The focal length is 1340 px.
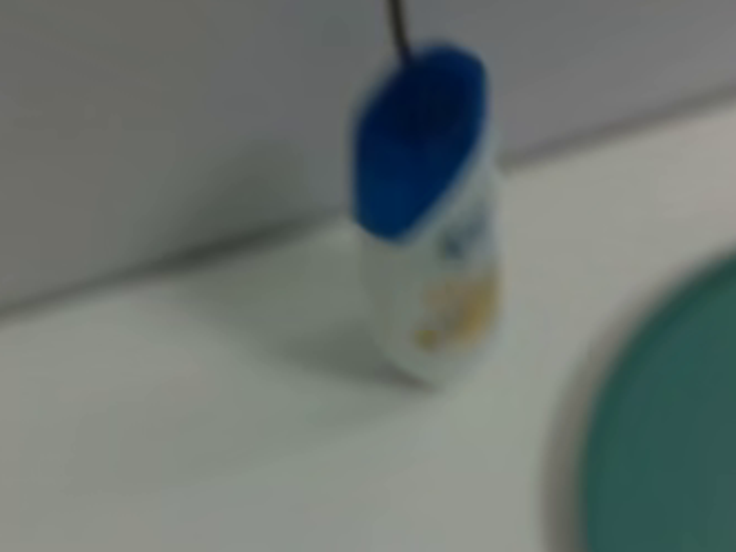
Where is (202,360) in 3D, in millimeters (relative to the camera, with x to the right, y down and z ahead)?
(-72, 37, 584)

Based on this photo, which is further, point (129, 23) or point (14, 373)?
point (14, 373)

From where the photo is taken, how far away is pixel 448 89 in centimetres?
42.1

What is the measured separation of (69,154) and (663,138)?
0.263m

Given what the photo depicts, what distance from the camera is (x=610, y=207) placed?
0.598 m

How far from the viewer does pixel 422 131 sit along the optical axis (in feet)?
1.397

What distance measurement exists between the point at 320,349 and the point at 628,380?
13.0cm

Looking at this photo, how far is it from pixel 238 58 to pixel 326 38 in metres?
0.034

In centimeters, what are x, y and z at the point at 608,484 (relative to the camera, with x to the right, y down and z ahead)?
(9.3, 8.1, 52.3)

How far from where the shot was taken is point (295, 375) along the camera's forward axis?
1.879ft

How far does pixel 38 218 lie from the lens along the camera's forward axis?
1.827ft

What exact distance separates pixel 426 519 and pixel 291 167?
15.8 centimetres

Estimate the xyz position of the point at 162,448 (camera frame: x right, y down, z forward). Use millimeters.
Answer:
(-87, 73, 562)

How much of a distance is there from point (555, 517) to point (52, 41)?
0.259 m

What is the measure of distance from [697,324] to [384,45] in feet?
0.556

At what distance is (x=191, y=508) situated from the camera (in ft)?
1.789

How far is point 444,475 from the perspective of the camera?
1.769ft

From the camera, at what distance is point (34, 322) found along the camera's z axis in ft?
1.990

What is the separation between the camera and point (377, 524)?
20.90 inches
